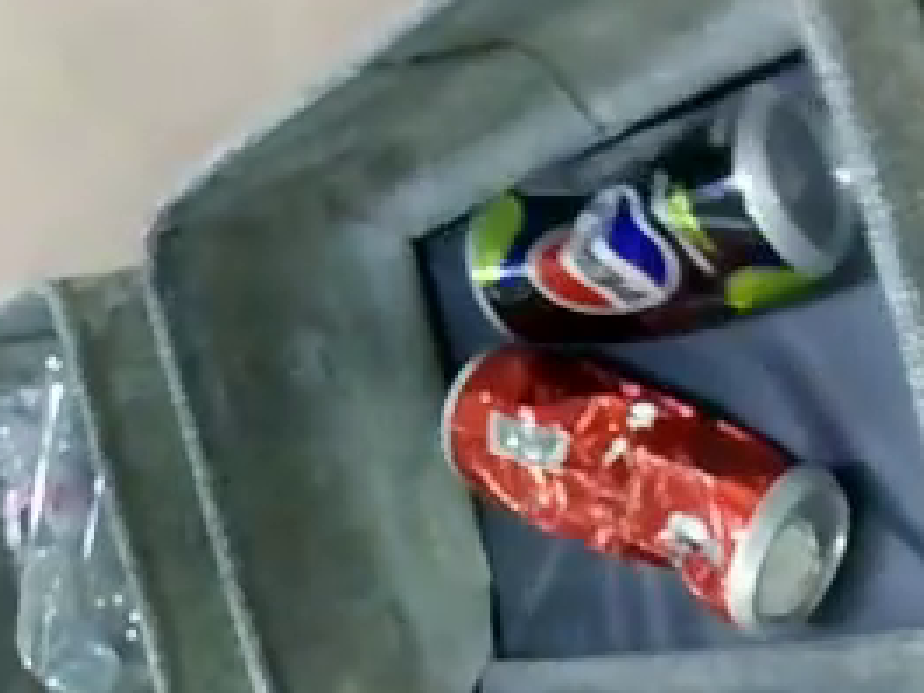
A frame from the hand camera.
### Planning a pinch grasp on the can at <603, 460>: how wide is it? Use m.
Looks like 0.051 m.

